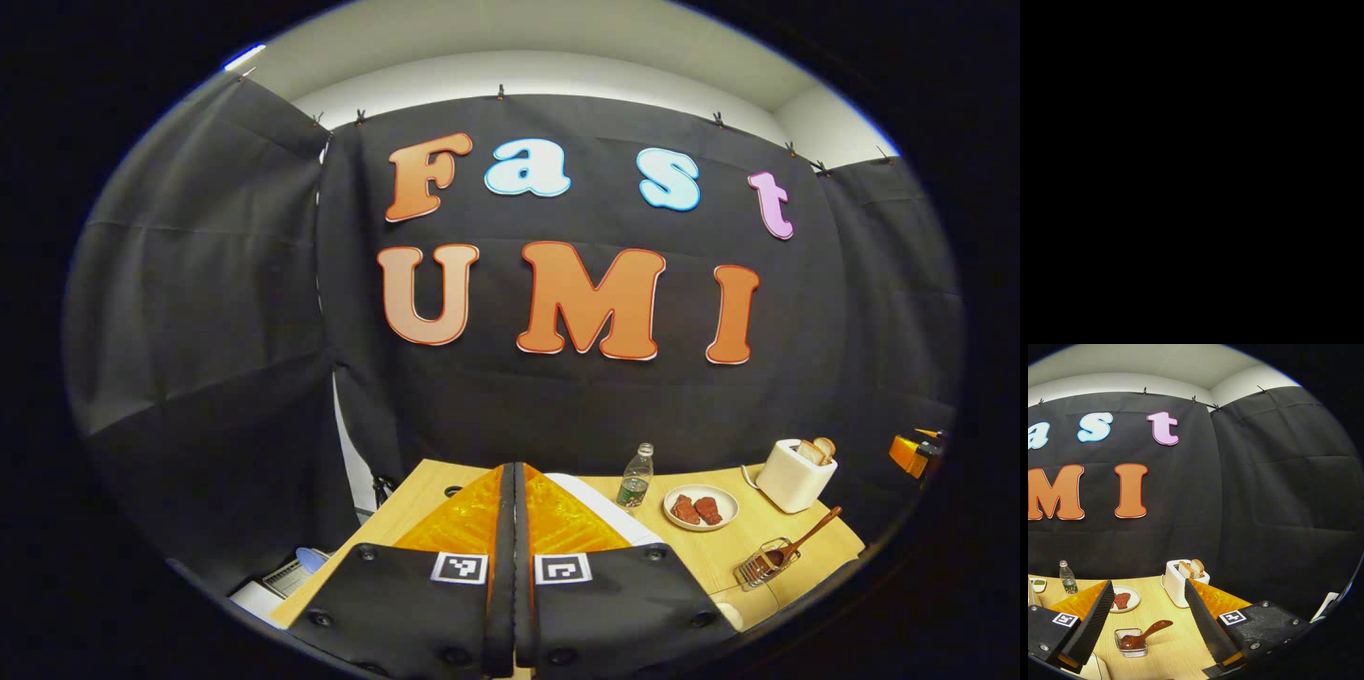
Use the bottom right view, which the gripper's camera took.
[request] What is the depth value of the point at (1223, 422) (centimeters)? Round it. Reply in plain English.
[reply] Along the camera's viewing axis, the point at (1223, 422) is 92 centimeters out.
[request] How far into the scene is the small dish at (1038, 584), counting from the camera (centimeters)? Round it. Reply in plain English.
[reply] From the viewpoint of this photo, the small dish at (1038, 584) is 34 centimeters away.
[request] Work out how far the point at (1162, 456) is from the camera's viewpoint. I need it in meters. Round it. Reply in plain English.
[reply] The distance from the camera to the point at (1162, 456) is 0.76 meters.
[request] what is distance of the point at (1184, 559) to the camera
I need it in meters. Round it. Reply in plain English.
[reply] The range from the camera to the point at (1184, 559) is 0.89 meters.
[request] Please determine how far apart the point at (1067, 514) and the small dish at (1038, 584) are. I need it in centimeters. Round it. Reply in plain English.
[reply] The estimated distance from the small dish at (1038, 584) to the point at (1067, 514) is 48 centimeters.
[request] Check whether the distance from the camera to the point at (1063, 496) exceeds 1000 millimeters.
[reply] no
